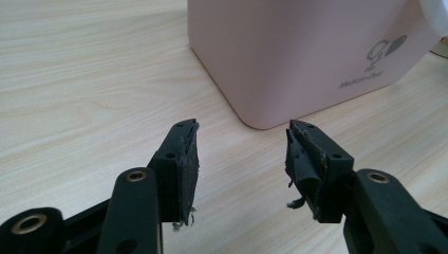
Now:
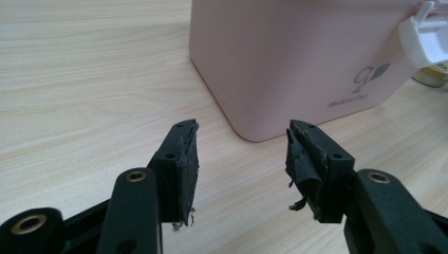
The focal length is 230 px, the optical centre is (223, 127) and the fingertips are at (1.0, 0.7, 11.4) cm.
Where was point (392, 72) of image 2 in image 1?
[410, 44]
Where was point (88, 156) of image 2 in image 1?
[89, 153]
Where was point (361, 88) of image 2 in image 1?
[376, 65]
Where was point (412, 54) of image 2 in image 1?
[435, 21]
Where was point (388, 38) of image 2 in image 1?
[405, 6]
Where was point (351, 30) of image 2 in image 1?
out of view
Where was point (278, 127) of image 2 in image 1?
[284, 115]
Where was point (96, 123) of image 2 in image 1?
[96, 119]
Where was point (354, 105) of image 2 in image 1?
[368, 84]
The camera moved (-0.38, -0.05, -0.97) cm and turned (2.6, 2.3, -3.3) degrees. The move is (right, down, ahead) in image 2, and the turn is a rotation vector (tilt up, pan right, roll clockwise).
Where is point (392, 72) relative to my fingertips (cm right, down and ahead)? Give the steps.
Same point in image 1: (410, 44)
Lens distortion: small
Corrected for the turn = (410, 44) rotated by (-2.6, -2.3, 3.3) degrees = (397, 68)
Parallax in x = 397 − 392 = 5 px, too small to triangulate
Depth by eye ≈ 21.0 cm
Right of the camera ≈ 15.6 cm
Down from the camera ≈ -5.0 cm
From the fingertips = (right, down, depth) − fingertips = (15.6, -5.0, 21.0) − (1.0, 0.7, 11.4) = (14.6, -5.7, 9.6) cm
If I closed now, would that point be between the fingertips? no
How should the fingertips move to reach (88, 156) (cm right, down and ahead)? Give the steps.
Same point in image 1: (89, 153)
Lens distortion: small
Corrected for the turn = (89, 153) rotated by (-2.6, -2.3, 3.3) degrees = (74, 156)
Parallax in x = 74 − 88 = -14 px
Pixels from centre = 74 − 223 = -149 px
Depth = (focal length × move right − pixels from centre × move ahead) / parallax = (230 × (-0.38) − (-149) × (-0.97)) / (-14) = (-87.4 − 144.53) / (-14) = -231.93 / (-14) = 16.6 cm
Right of the camera ≈ -9.9 cm
Down from the camera ≈ 2.1 cm
From the fingertips = (right, down, depth) − fingertips = (-9.9, 2.1, 16.6) − (1.0, 0.7, 11.4) = (-10.9, 1.4, 5.2) cm
If I closed now, would that point be between the fingertips? no
